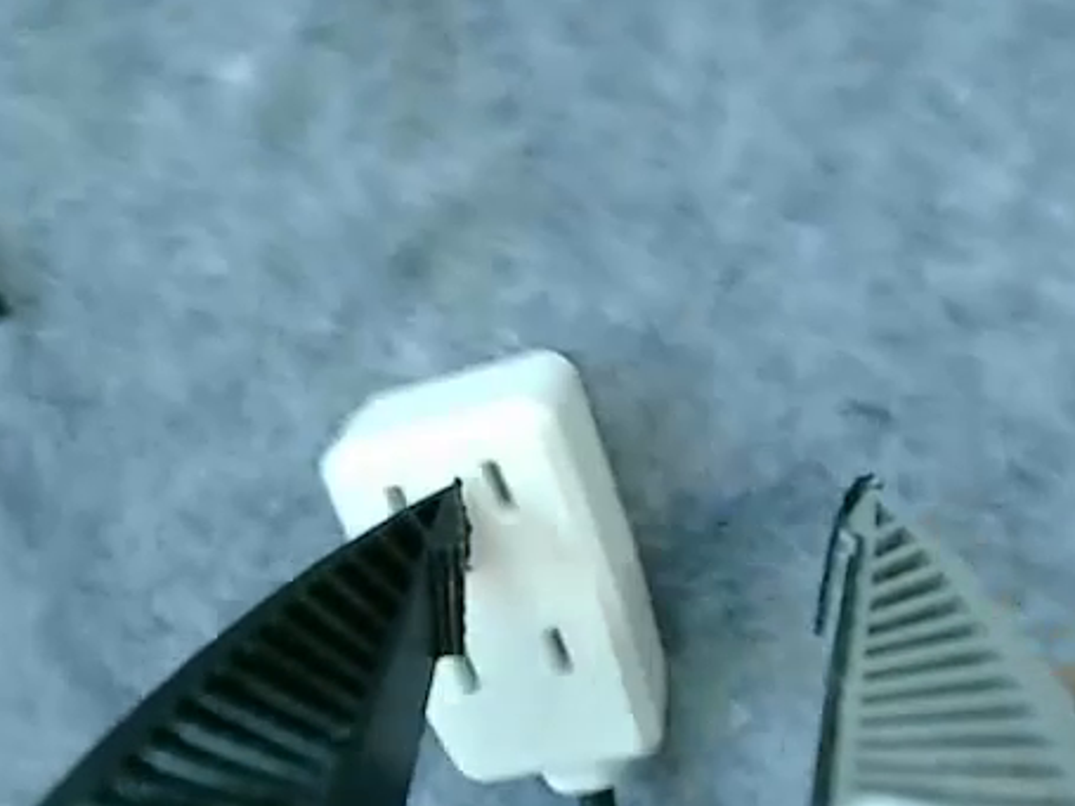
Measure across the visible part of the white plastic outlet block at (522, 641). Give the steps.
Actual size: about 6.0 cm
Edge pixels: (435, 379), (573, 794)
Size in pixels = sqrt((573 - 435)^2 + (794 - 379)^2) = 437 px
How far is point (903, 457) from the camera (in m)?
0.131
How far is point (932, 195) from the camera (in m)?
0.120
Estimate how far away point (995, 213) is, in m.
0.119
